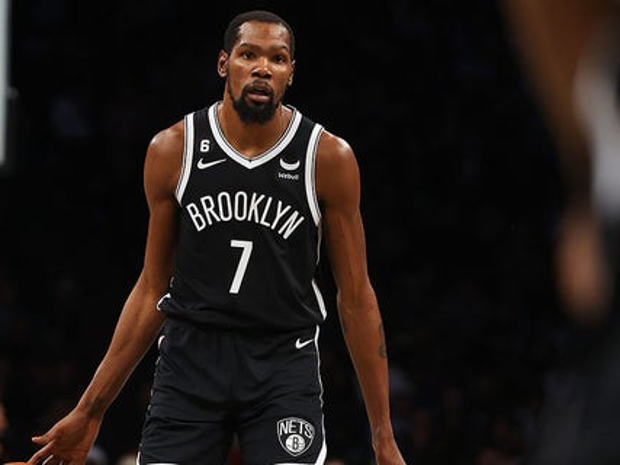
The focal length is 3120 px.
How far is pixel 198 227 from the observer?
10.3 meters

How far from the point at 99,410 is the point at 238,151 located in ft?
3.31

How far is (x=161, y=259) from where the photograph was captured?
1056 cm

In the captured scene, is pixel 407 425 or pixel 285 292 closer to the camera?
pixel 285 292

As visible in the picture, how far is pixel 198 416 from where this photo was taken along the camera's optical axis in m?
10.1

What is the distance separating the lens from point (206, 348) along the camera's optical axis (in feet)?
33.4

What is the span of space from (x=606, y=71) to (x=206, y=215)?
23.6ft

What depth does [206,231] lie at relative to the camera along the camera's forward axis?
10285 mm

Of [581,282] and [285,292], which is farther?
[285,292]

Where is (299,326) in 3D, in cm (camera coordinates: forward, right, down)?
(1030, -3, 31)

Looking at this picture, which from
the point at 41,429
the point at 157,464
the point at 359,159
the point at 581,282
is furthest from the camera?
the point at 359,159

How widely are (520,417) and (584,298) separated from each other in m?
20.5

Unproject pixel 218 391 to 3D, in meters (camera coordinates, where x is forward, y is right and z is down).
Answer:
(10.05, -0.29, 0.51)

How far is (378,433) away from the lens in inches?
402

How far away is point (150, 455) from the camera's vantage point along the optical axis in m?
10.1

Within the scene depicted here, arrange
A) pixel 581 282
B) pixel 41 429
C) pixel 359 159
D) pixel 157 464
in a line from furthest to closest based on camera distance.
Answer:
pixel 359 159 > pixel 41 429 > pixel 157 464 > pixel 581 282

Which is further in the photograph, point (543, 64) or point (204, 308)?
point (204, 308)

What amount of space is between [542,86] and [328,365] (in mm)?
20100

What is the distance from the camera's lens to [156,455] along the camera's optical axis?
33.0 feet

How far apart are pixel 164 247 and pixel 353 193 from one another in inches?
27.2

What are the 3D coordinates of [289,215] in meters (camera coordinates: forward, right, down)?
(10.28, -0.07, -0.06)

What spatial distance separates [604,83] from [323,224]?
24.0 ft

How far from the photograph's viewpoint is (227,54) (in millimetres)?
10576
